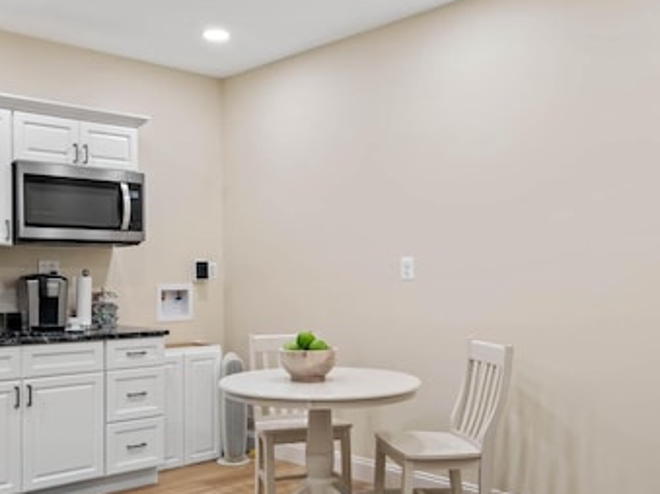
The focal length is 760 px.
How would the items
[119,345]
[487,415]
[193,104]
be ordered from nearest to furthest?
[487,415]
[119,345]
[193,104]

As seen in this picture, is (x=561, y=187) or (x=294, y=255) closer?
(x=561, y=187)

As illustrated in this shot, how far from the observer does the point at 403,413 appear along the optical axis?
425 cm

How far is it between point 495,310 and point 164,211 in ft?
7.91

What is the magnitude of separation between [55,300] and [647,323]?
312 centimetres

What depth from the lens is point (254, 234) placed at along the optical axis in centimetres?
520

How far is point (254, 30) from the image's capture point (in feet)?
14.5

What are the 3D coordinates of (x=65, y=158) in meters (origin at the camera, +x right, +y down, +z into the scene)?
(-1.52, -0.51, 4.32)

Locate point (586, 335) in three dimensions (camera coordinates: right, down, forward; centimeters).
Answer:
(115, 40, 343)

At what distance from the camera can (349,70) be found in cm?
458

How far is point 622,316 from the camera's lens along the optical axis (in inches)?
131

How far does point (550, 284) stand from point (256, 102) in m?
2.54

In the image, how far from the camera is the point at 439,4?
405 centimetres

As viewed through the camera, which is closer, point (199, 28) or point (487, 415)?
point (487, 415)

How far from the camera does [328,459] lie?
3.38 m

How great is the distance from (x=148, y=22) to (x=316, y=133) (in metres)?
1.20

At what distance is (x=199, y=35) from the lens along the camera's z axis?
14.8 ft

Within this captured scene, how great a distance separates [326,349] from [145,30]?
226 cm

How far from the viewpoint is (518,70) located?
12.2 ft

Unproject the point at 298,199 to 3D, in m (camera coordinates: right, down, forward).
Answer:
(-0.20, -0.31, 4.87)

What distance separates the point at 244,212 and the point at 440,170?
172 centimetres

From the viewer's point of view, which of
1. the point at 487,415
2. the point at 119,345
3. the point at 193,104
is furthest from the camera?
the point at 193,104

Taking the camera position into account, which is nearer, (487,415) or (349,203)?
(487,415)
